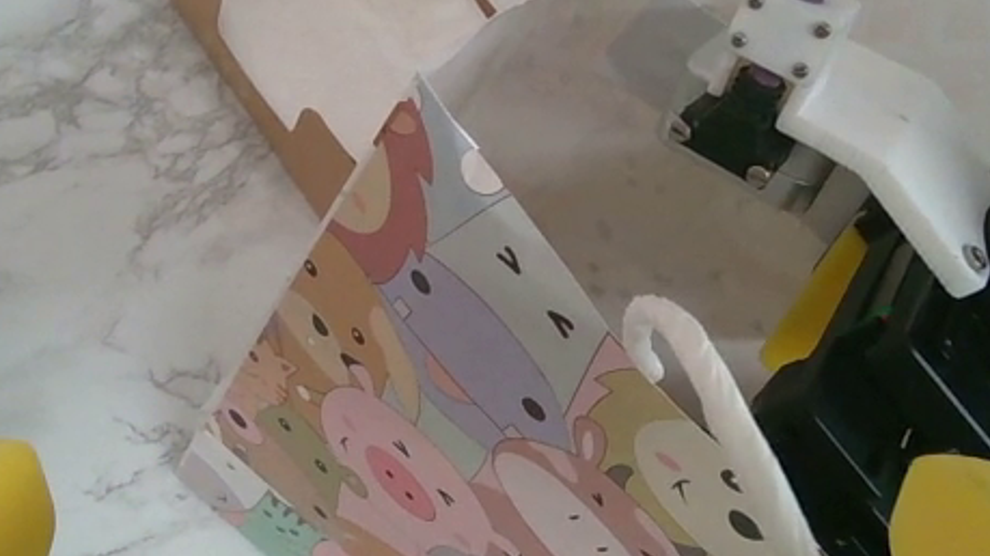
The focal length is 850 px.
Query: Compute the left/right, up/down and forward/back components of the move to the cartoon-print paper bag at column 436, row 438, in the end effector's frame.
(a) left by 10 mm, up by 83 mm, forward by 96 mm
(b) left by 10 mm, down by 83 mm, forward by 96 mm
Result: (b)
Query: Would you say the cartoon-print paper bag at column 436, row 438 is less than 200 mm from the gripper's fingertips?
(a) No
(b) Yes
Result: (b)
